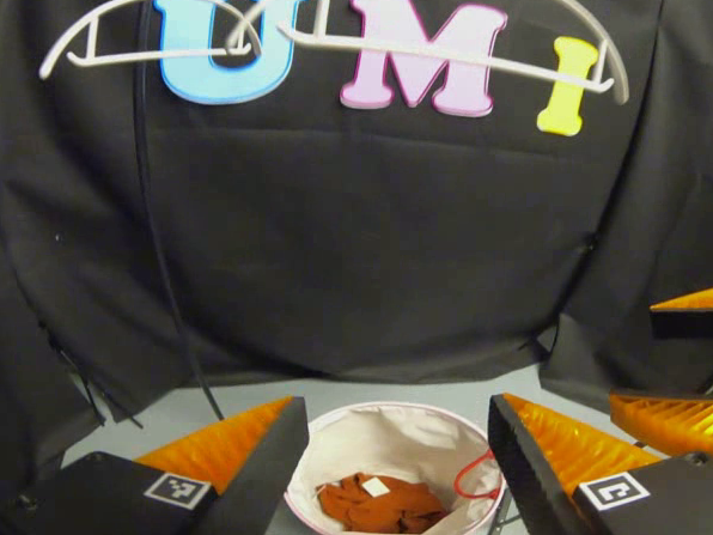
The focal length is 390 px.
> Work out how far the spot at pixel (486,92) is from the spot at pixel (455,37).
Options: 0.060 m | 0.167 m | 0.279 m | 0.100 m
0.167 m
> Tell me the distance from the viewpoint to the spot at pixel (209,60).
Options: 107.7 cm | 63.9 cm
63.9 cm
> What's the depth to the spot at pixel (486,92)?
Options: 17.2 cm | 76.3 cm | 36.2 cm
76.3 cm
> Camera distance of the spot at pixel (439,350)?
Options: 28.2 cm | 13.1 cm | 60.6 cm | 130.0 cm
130.0 cm
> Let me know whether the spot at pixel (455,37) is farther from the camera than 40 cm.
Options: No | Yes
Yes
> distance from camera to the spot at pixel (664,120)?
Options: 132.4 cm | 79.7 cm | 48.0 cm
79.7 cm
